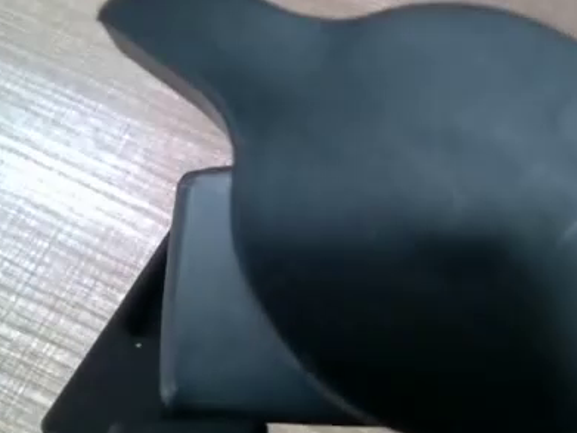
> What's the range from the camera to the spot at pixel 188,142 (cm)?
18.0 centimeters
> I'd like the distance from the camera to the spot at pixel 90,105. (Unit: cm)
18.1 centimeters
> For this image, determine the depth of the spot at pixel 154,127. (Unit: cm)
18.1 centimeters
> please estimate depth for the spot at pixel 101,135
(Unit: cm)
17.8 centimeters
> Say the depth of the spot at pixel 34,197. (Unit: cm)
16.8 centimeters
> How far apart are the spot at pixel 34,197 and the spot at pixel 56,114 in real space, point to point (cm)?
3.2 centimeters
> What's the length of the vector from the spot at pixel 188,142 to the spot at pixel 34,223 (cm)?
5.8 centimeters
